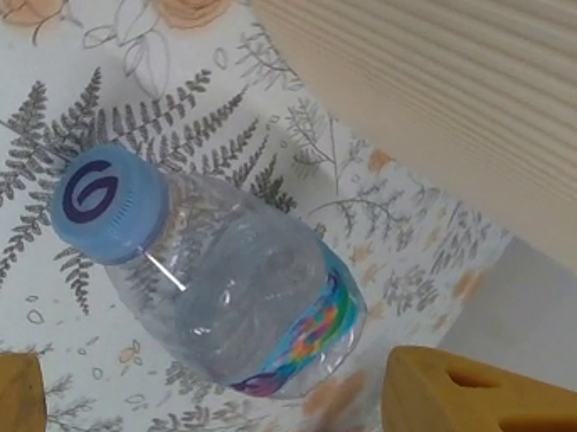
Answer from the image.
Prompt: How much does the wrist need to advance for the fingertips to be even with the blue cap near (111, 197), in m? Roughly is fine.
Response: Something like 0.09 m.

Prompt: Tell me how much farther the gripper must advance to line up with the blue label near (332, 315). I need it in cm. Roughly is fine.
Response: I'd say 13 cm.

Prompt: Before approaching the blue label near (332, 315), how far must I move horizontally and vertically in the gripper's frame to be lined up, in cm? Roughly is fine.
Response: The gripper should go 5 cm to the right and 10 cm down.

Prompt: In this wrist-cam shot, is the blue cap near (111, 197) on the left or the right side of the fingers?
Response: Left, judging by the image.

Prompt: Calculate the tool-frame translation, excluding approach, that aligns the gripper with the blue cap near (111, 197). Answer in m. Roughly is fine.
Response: To center the blue cap near (111, 197) on the tool axis, the gripper moves 0.03 m to the left and 0.02 m down.

